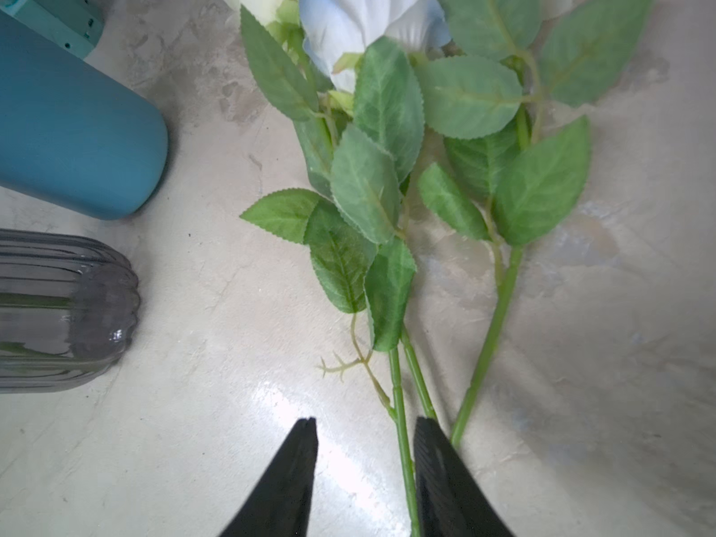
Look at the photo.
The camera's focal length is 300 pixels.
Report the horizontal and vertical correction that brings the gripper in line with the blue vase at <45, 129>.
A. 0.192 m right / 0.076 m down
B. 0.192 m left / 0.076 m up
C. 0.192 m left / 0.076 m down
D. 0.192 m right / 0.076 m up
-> B
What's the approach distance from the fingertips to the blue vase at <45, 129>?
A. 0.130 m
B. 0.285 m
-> A
